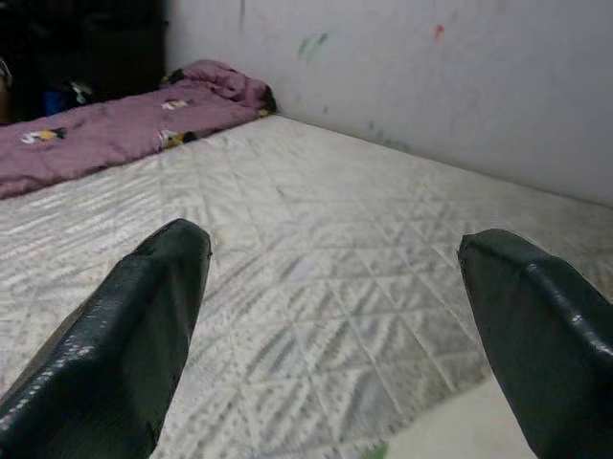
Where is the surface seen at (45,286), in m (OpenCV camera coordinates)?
(-0.417, 0.098, 0.623)

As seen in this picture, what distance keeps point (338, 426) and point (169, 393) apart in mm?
462

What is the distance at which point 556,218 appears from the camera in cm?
104.8

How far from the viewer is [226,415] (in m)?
0.47

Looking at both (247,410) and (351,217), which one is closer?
(247,410)

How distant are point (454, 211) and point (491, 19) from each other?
57.5cm

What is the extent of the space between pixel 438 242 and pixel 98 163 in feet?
2.77

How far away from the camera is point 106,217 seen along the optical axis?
806 millimetres

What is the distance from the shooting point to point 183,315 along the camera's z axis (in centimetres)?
8.3

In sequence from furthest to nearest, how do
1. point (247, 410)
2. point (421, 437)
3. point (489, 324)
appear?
point (247, 410) > point (421, 437) > point (489, 324)

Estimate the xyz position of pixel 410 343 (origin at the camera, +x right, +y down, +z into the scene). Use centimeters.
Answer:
(16.3, 18.7, 61.3)

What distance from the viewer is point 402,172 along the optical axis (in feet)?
3.92

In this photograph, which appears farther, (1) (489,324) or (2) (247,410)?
(2) (247,410)

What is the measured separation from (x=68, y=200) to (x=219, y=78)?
2.820 ft

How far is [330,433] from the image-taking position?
1.549 ft

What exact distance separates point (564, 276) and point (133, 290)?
0.08 m

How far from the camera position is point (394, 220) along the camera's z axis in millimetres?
938

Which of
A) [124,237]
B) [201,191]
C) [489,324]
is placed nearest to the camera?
[489,324]

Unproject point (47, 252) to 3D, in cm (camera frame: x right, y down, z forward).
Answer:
(-46.0, 4.9, 69.2)

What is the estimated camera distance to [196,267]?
0.296ft

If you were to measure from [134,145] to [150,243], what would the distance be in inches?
43.73

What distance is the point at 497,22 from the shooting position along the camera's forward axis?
1.10m

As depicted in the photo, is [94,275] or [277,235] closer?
[94,275]
